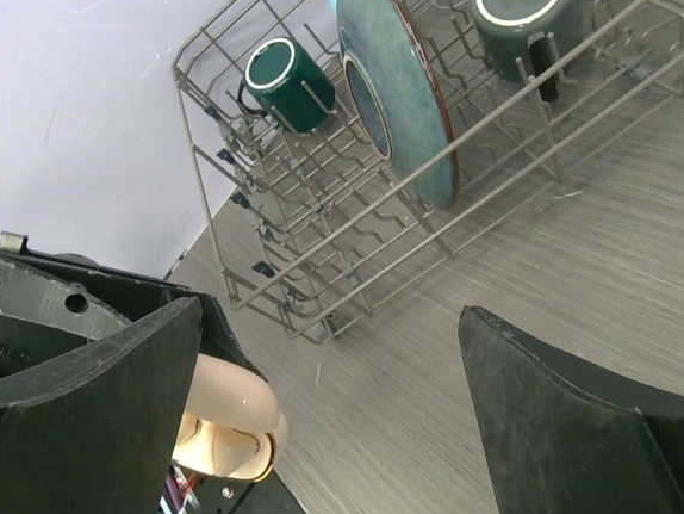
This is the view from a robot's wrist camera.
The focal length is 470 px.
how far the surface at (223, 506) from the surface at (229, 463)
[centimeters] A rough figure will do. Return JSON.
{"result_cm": 36}
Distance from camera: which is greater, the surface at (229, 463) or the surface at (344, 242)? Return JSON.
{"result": "surface at (344, 242)"}
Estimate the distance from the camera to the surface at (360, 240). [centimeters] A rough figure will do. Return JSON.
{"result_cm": 51}
